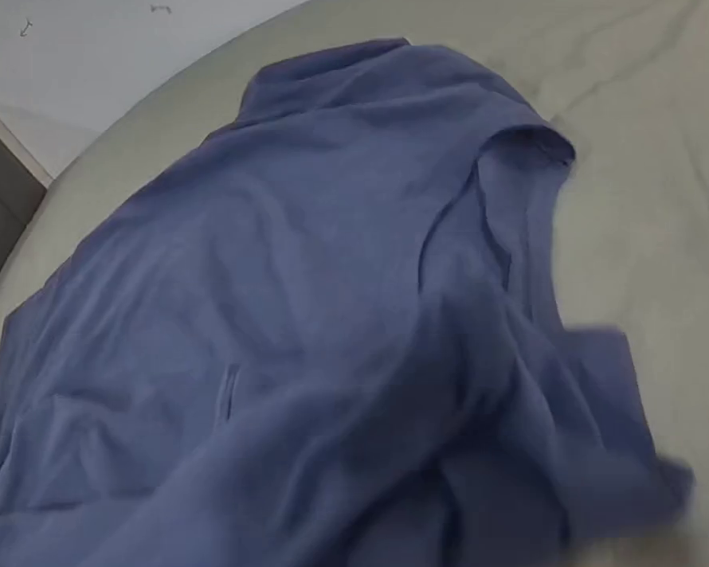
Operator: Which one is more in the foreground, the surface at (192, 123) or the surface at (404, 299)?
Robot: surface at (404, 299)
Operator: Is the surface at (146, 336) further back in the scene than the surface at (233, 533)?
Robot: yep
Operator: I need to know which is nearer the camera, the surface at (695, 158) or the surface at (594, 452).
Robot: surface at (594, 452)
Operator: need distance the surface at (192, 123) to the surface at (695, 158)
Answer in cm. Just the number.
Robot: 56.1
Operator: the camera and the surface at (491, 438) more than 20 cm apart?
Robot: nope
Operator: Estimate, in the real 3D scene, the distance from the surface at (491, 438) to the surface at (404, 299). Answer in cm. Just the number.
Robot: 7.1
